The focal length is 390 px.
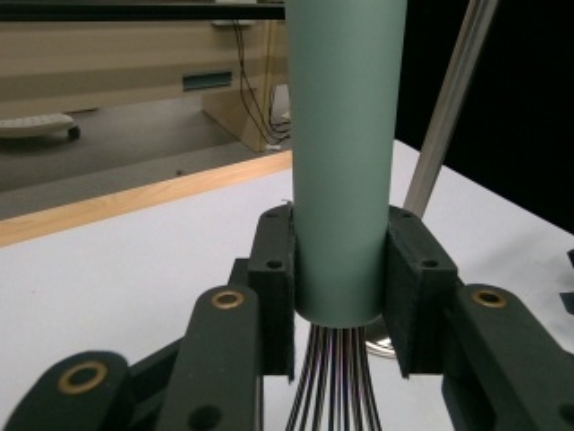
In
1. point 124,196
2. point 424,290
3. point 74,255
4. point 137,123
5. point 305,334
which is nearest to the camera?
point 424,290

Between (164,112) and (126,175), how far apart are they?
66.4 centimetres

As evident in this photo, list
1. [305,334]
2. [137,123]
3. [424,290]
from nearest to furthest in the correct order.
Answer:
[424,290]
[305,334]
[137,123]

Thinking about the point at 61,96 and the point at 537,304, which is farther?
the point at 61,96

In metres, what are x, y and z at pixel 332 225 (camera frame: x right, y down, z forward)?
(0.010, 0.002, 0.085)

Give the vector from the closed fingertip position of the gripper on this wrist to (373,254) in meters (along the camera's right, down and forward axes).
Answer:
(0.008, 0.003, -0.022)

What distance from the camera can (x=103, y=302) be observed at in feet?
1.16

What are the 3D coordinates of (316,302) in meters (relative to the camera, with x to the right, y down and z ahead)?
(0.007, 0.021, 0.093)

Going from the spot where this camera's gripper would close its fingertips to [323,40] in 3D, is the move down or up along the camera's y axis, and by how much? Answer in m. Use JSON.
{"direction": "up", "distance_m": 0.040}

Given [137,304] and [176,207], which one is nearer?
[137,304]

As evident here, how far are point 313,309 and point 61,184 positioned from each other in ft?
5.48

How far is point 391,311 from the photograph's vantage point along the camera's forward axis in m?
0.09

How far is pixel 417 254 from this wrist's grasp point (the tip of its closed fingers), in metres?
0.04

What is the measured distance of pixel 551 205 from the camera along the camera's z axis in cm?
88.4

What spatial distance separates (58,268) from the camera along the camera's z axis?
38.1 cm

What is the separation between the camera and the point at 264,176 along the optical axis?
0.56m

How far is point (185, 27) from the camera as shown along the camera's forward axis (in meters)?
1.37

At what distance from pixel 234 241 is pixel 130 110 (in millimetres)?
1949

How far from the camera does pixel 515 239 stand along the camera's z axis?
50.3 cm

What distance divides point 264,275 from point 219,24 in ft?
5.09

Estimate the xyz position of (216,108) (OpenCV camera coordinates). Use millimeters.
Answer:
(-374, -566, 2063)

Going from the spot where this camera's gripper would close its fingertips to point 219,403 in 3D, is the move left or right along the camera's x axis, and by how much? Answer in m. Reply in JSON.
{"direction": "left", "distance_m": 0.021}

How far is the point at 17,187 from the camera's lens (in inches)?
57.34

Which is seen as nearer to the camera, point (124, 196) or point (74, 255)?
point (74, 255)

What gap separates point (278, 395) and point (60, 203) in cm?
139.2

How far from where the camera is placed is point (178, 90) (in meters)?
1.49

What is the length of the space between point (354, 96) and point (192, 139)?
6.403 feet
